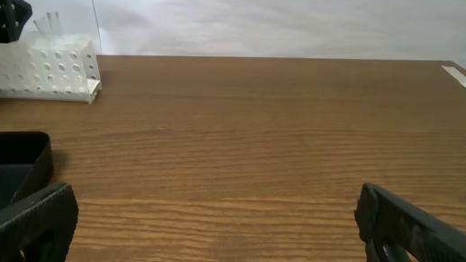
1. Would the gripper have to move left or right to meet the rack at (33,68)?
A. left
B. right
A.
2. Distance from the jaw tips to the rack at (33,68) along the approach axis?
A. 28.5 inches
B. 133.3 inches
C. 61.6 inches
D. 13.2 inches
D.
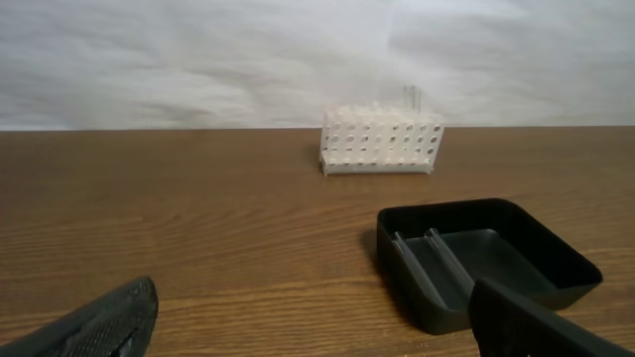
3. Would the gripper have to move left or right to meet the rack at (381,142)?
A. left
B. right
B.
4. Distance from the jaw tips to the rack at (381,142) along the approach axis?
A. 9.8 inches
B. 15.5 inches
B.
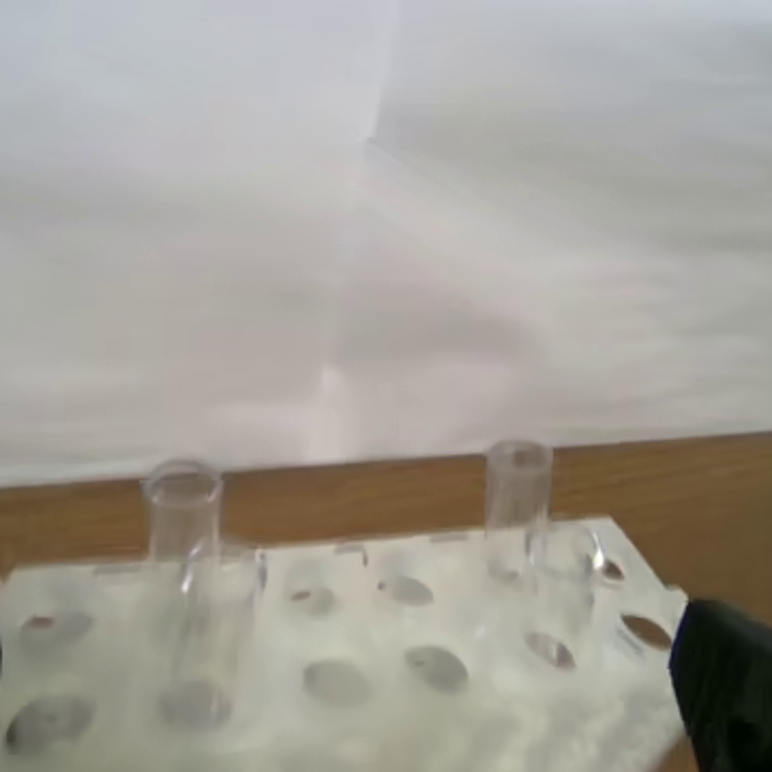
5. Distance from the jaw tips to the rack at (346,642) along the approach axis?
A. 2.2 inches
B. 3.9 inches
A.
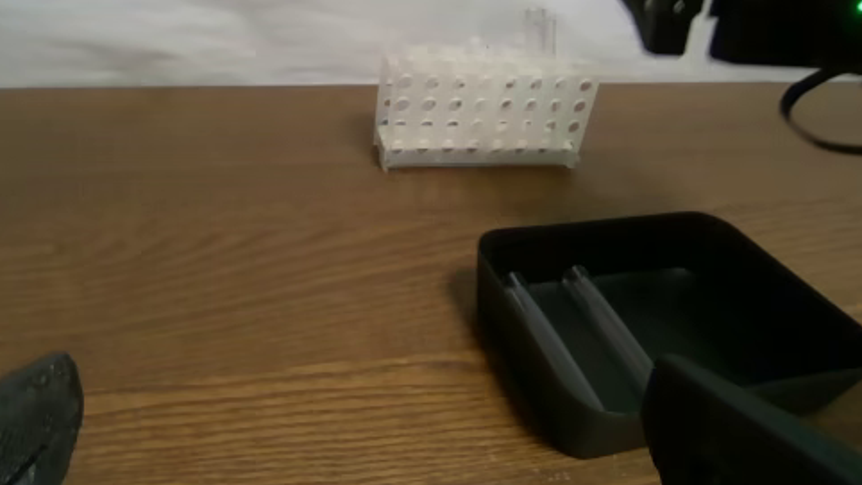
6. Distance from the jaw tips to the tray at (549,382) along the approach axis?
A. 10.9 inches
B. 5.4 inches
B.
